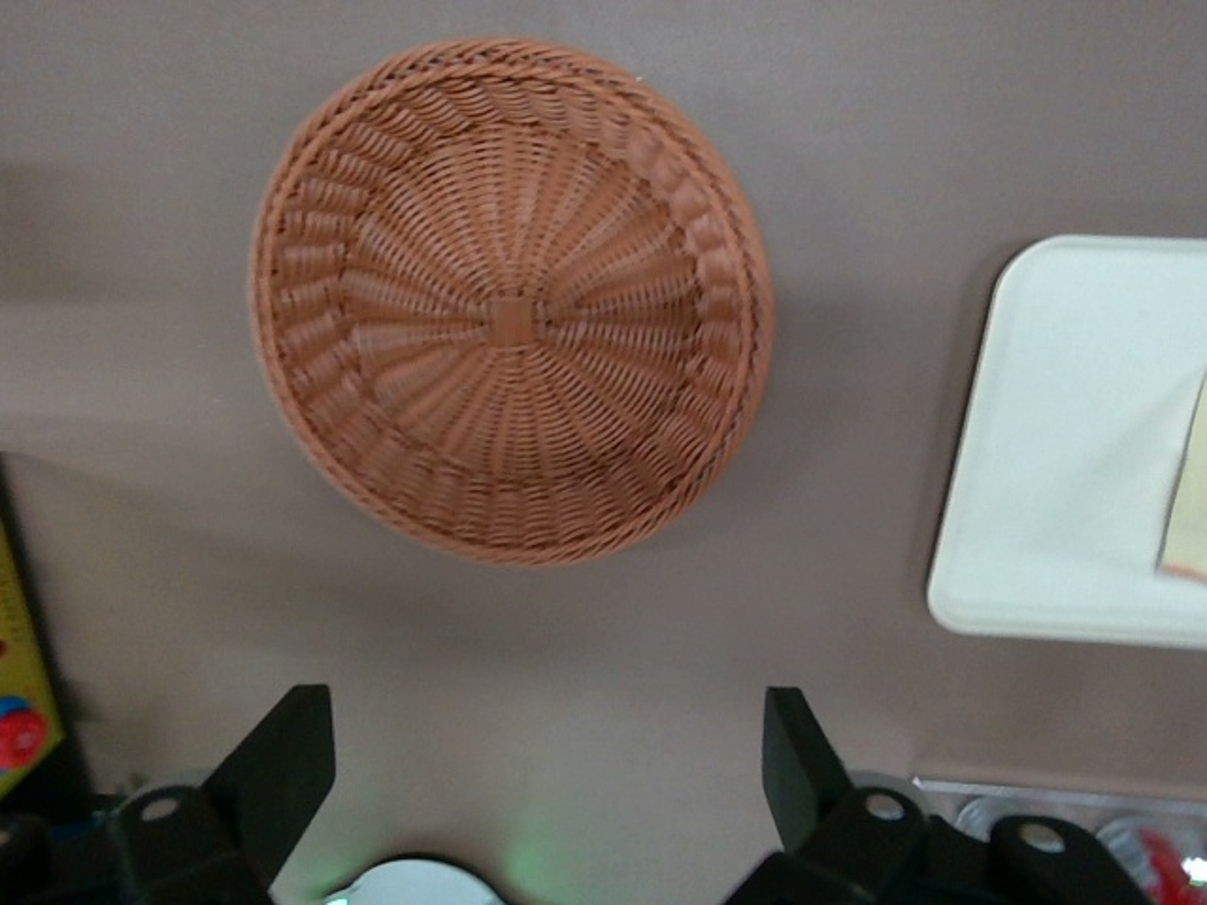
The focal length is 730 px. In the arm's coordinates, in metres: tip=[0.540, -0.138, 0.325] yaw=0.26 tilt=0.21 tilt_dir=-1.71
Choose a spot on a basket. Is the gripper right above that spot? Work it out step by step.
Basket: at (508, 302)
Going straight down, the gripper lands at: (626, 370)
Error right in the image ≈ -0.072 m
Error up in the image ≈ 0.041 m
Image right, in the arm's axes = (cos(yaw), sin(yaw)) = (cos(0.26), sin(0.26)) = (0.966, 0.257)
Image up, in the arm's axes = (-sin(yaw), cos(yaw)) = (-0.257, 0.966)
Move = error right × image right + error up × image up = -0.072 × (0.966, 0.257) + 0.041 × (-0.257, 0.966) = (-0.080, 0.021) m
New position = tip + move = (0.540, -0.138) + (-0.080, 0.021) = (0.460, -0.117) m
Length of the move = √((-0.080)² + 0.021²) = 0.083 m
Lined up (within 0.02 m)? 0.083 ≥ 0.02, so no
